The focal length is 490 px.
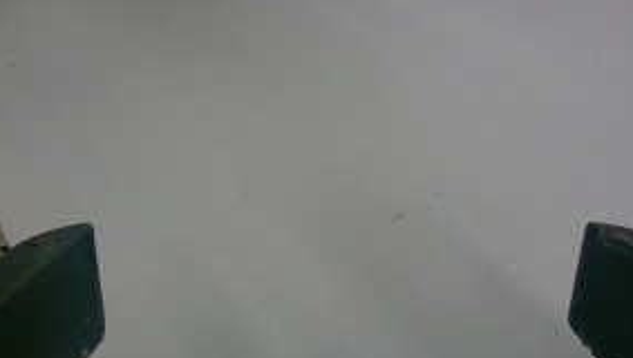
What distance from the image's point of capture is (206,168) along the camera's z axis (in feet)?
0.688

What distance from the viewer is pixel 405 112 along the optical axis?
226 millimetres

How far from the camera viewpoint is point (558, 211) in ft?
0.612

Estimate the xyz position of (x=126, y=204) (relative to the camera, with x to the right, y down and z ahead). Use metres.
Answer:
(-0.079, 0.011, 0.199)

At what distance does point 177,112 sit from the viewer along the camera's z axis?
0.234 metres

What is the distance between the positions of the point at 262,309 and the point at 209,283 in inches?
0.90

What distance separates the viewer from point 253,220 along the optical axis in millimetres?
191

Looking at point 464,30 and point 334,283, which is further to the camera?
point 464,30

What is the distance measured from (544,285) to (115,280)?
6.01 inches

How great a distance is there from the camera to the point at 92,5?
12.01 inches

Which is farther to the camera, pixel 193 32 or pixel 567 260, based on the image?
pixel 193 32

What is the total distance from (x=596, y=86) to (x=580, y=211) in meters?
0.077

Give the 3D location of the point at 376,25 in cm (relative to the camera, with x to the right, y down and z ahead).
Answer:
(3.3, -8.3, 27.3)

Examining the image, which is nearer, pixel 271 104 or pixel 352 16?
pixel 271 104

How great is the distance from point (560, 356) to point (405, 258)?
0.057 meters

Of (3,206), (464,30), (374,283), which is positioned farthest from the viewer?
(464,30)

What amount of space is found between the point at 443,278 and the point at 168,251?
0.102 metres

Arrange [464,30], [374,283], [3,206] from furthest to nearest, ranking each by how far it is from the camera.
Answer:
[464,30] → [3,206] → [374,283]

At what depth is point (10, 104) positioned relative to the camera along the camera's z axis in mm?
246

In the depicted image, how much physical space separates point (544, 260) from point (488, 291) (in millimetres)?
25

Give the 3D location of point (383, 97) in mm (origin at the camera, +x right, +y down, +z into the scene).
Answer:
(31, -38, 234)

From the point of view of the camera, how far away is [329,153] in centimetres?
21.2

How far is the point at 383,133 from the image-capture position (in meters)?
0.218
